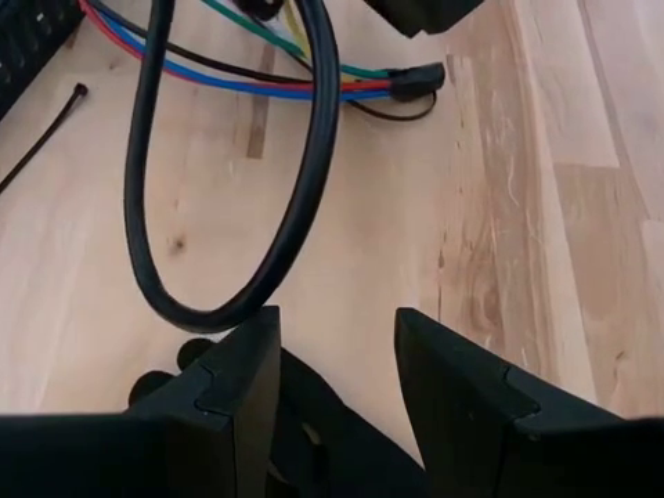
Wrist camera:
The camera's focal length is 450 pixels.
Point column 599, row 145 appears at a camera distance of 11.6in.
Point column 382, row 310 and point column 599, row 145 sit about 7.3in from each other.
The range from the camera to point column 25, row 50 is 10.1in.
